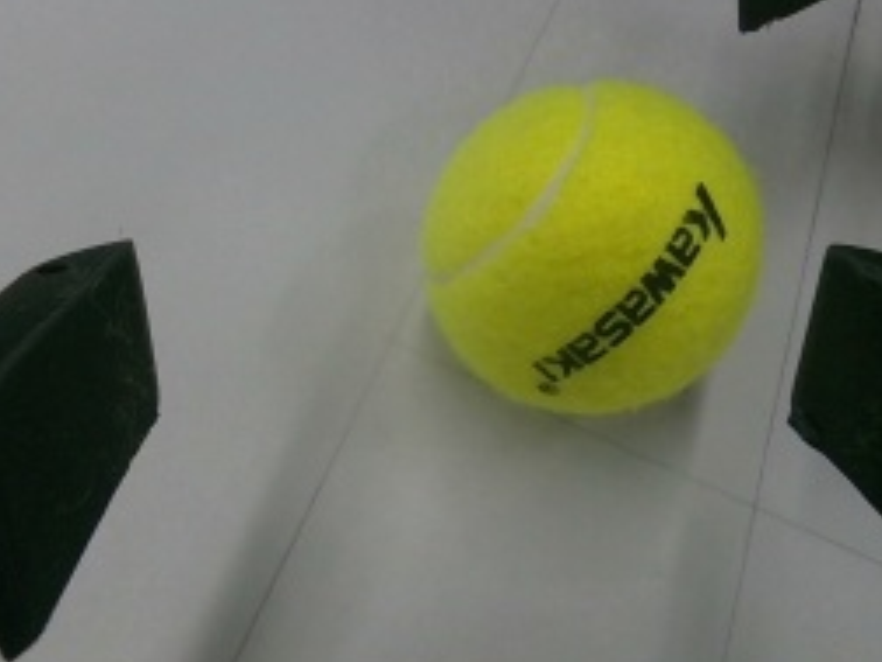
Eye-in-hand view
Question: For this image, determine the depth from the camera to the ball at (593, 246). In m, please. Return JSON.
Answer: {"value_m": 0.125}

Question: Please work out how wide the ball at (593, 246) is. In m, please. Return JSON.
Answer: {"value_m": 0.061}

